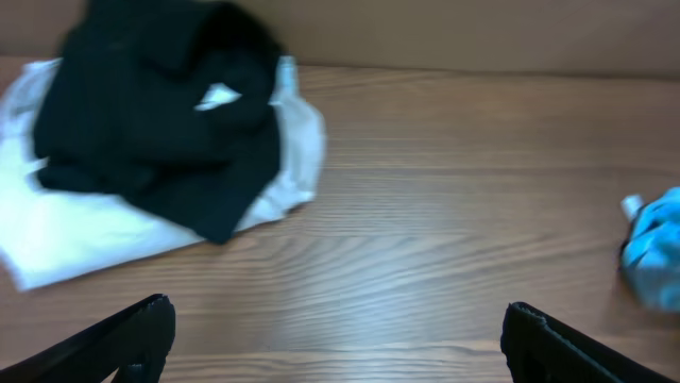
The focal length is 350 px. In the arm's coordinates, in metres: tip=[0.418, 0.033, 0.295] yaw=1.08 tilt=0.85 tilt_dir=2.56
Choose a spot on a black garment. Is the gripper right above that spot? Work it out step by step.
Black garment: pixel (187, 160)
Going straight down, the gripper lands at: (309, 330)
Gap right in the picture ≈ -0.114 m
Gap up in the picture ≈ 0.133 m
Picture right, in the arm's axes = (cos(yaw), sin(yaw)) = (cos(1.08), sin(1.08)) = (0.471, 0.882)
Picture up, in the arm's axes = (-sin(yaw), cos(yaw)) = (-0.882, 0.471)
Move = gap right × picture right + gap up × picture up = -0.114 × (0.471, 0.882) + 0.133 × (-0.882, 0.471) = (-0.171, -0.038) m
Target = tip + move = (0.418, 0.033) + (-0.171, -0.038) = (0.247, -0.005) m
Distance to move = √((-0.171)² + (-0.038)²) = 0.175 m
Lined up (within 0.02 m)? 0.175 ≥ 0.02, so no
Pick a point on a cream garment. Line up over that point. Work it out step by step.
Cream garment: pixel (71, 233)
Going straight down, the gripper lands at: (309, 330)
Gap right in the picture ≈ -0.220 m
Gap up in the picture ≈ 0.077 m
Picture right, in the arm's axes = (cos(yaw), sin(yaw)) = (cos(1.08), sin(1.08)) = (0.471, 0.882)
Picture up, in the arm's axes = (-sin(yaw), cos(yaw)) = (-0.882, 0.471)
Move = gap right × picture right + gap up × picture up = -0.220 × (0.471, 0.882) + 0.077 × (-0.882, 0.471) = (-0.172, -0.158) m
Target = tip + move = (0.418, 0.033) + (-0.172, -0.158) = (0.246, -0.125) m
Distance to move = √((-0.172)² + (-0.158)²) = 0.234 m
Already lined up (within 0.02 m)? 0.234 ≥ 0.02, so no
